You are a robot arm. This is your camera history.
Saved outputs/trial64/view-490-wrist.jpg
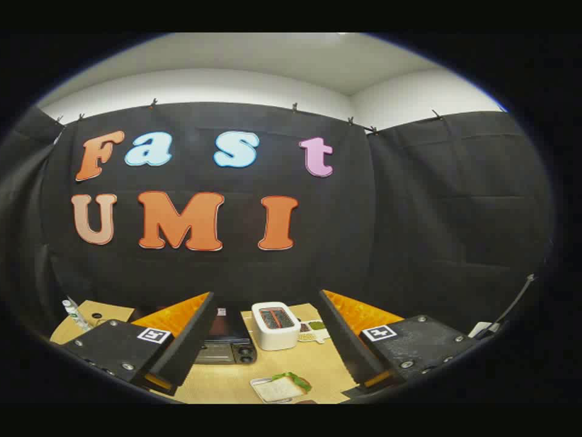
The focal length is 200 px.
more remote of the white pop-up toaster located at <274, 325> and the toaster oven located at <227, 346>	The white pop-up toaster.
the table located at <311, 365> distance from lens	45.7 cm.
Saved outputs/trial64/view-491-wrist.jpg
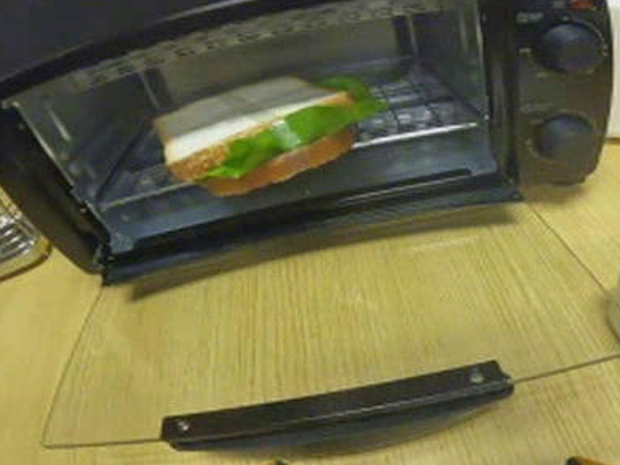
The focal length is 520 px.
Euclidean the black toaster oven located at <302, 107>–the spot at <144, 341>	19.4 cm.
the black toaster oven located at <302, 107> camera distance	28.9 cm.
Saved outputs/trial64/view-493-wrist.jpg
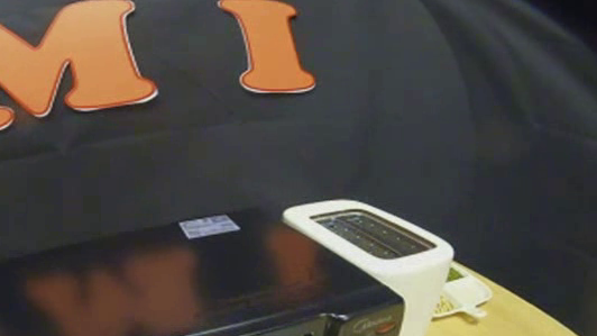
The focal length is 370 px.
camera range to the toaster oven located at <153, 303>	20.3 cm.
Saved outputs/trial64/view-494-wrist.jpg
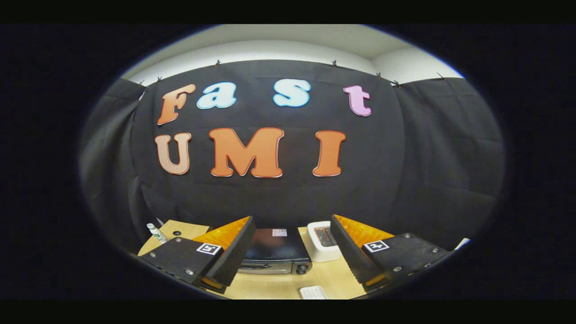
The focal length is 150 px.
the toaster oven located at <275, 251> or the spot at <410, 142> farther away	The spot at <410, 142>.
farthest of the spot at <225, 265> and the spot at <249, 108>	The spot at <249, 108>.
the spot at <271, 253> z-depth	38.2 cm.
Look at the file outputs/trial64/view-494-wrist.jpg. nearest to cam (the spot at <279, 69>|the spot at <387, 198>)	The spot at <279, 69>.
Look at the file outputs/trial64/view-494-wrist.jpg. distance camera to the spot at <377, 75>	70.4 cm.
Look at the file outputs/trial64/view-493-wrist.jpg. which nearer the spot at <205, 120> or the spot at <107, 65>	The spot at <107, 65>.
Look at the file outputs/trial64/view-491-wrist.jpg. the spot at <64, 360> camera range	34.2 cm.
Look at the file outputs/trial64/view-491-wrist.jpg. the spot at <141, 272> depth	34.0 cm.
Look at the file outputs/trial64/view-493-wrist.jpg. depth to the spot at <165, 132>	61.2 cm.
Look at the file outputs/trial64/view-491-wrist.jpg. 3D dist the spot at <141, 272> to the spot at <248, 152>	12.6 cm.
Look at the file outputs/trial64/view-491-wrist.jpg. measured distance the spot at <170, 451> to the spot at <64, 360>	14.3 cm.
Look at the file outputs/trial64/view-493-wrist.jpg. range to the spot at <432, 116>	87.7 cm.
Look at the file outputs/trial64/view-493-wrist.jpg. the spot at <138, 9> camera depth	56.1 cm.
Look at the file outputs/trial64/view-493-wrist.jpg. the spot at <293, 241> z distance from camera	30.8 cm.
